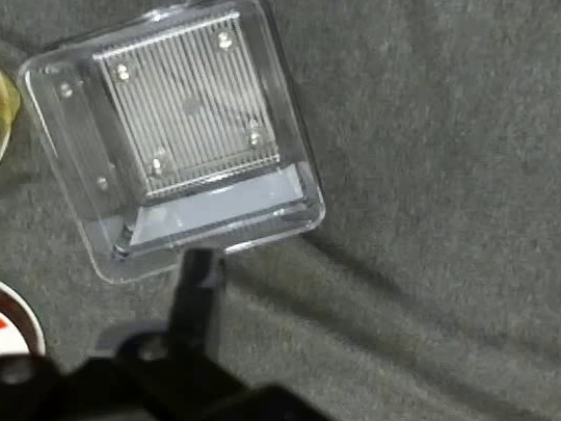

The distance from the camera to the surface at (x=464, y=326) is forty-five centimetres.
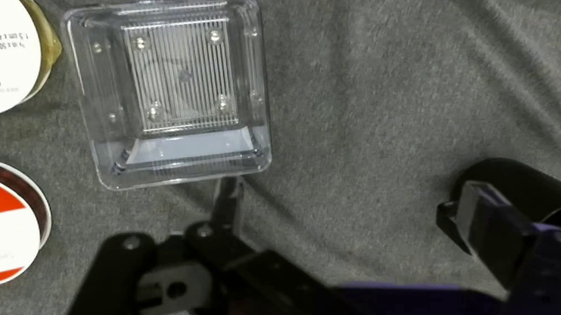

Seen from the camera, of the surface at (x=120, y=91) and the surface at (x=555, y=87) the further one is the surface at (x=555, y=87).
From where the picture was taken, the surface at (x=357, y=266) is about forty centimetres away.
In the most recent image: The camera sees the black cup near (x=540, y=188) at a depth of thirty-two centimetres.
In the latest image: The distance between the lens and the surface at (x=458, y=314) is nine centimetres.
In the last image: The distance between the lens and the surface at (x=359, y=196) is thirty-eight centimetres.
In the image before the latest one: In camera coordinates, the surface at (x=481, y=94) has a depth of forty centimetres.
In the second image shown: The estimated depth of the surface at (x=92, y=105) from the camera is twenty-four centimetres.
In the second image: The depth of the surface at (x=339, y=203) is thirty-eight centimetres.
